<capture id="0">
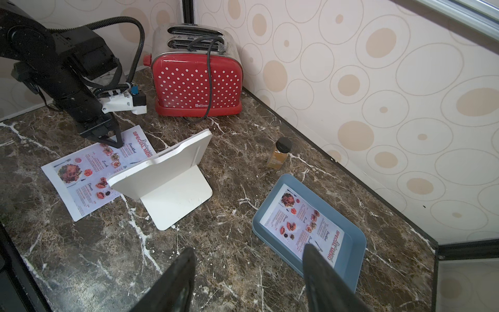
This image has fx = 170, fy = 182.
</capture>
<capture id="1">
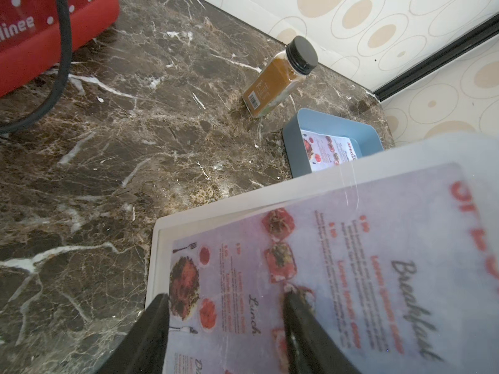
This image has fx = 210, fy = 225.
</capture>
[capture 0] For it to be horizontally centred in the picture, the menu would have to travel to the right.
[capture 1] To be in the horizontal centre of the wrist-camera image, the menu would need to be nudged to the left.
